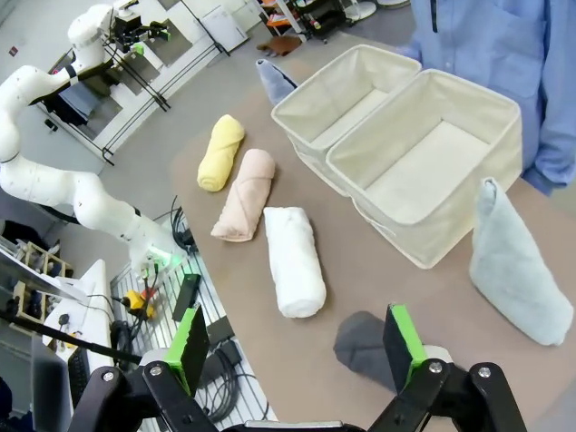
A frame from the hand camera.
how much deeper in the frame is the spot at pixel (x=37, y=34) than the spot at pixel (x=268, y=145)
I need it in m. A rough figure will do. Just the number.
1.84
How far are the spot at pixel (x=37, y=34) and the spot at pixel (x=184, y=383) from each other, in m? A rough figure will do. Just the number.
4.60
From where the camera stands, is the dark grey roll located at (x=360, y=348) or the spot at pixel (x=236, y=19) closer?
dark grey roll located at (x=360, y=348)
